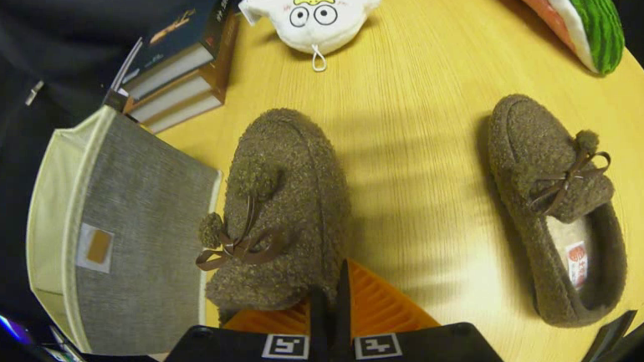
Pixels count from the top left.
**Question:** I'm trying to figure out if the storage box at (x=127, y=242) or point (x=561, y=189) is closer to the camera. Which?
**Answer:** point (x=561, y=189)

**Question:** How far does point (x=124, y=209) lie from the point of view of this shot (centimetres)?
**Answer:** approx. 18.7 centimetres

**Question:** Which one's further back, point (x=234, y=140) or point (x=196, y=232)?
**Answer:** point (x=234, y=140)

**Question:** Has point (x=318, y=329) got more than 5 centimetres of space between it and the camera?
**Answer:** yes

